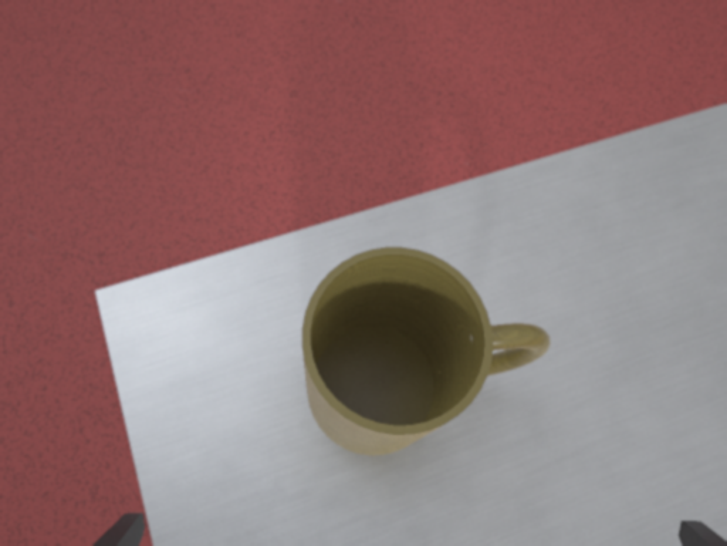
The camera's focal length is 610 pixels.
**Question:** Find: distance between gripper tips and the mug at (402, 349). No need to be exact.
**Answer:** 20 cm

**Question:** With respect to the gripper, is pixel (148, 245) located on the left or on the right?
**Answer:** left

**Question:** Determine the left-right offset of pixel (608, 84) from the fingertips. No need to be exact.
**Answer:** 15 cm right

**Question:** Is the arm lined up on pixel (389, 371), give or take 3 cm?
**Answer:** no

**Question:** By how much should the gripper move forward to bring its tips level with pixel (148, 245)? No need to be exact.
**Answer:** 22 cm

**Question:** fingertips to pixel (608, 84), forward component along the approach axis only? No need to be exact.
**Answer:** 31 cm

